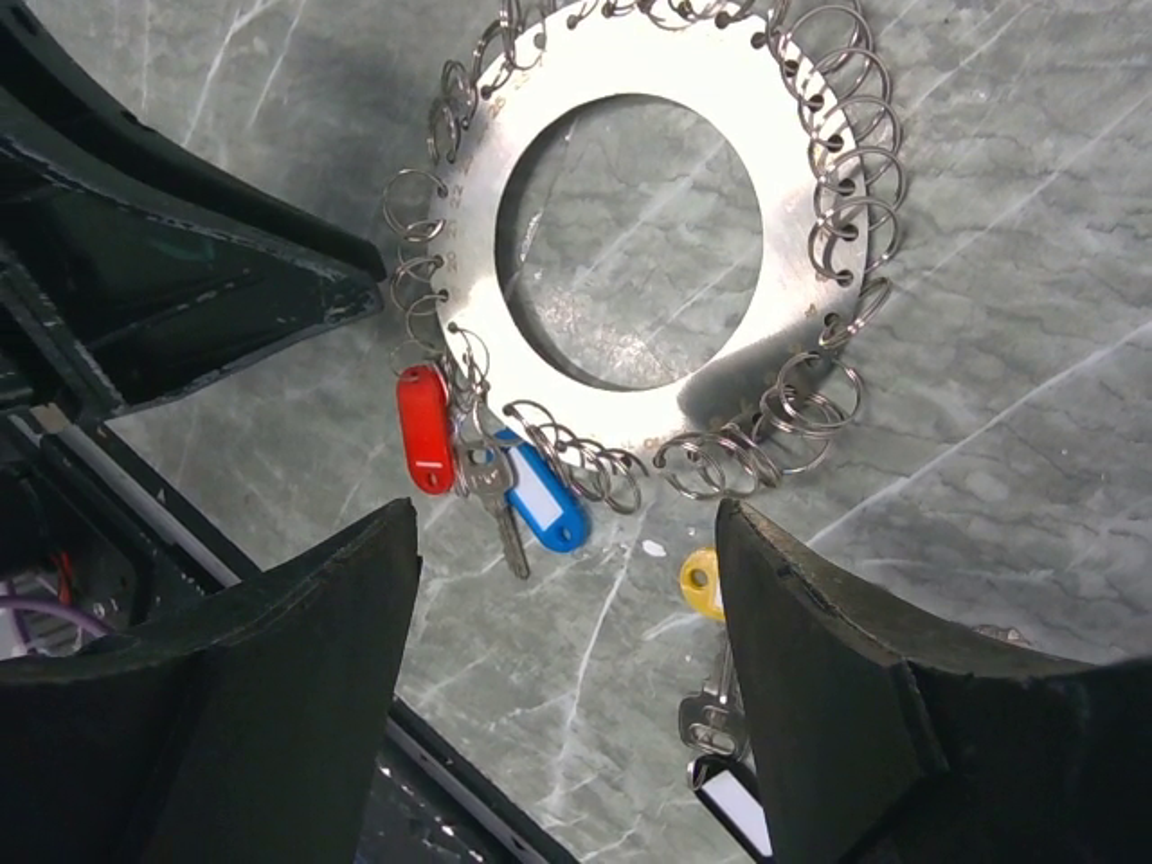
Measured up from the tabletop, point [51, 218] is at 10.4 cm.
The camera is 20.0 cm above the tabletop.
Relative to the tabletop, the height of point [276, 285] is 5.9 cm.
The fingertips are 7.8 cm off the tabletop.
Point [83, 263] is 9.7 cm above the tabletop.
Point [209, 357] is 7.0 cm above the tabletop.
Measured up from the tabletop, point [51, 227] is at 10.4 cm.
